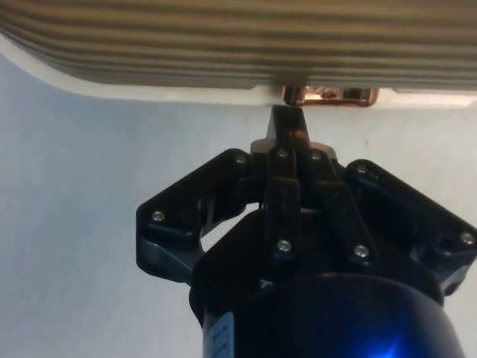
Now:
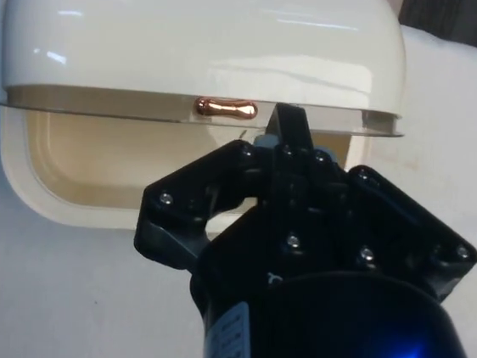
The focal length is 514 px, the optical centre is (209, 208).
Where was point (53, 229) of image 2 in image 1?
[89, 94]
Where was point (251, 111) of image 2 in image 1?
out of view
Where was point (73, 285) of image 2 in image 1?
[126, 179]
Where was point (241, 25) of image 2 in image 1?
out of view
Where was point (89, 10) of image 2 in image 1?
out of view
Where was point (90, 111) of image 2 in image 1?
out of view
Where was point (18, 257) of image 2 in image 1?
[42, 138]
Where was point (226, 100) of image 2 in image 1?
out of view
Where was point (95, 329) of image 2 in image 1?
hidden
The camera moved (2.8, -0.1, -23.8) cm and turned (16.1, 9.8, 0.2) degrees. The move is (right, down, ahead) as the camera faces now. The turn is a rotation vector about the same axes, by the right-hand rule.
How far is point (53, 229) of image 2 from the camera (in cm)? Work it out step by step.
Match in image 1: (89, 94)
Lens distortion: small
With the camera's turn undone = (89, 94) rotated by (-16.1, -9.8, -0.2) degrees = (-5, 239)
Parallax in x = -5 − 53 = -58 px
Pixels from centre = -5 − 209 = -214 px
Depth = (focal length × move right − pixels from centre × move ahead) ÷ parallax = (514 × 2.8 − (-214) × (-23.8)) ÷ (-58) = (1439.2 − 5093.2) ÷ (-58) = -3654 ÷ (-58) = 63.0 cm
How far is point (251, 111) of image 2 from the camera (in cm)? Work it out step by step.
Match in image 1: out of view, so can't triangulate
Depth by eye ≈ 36.4 cm
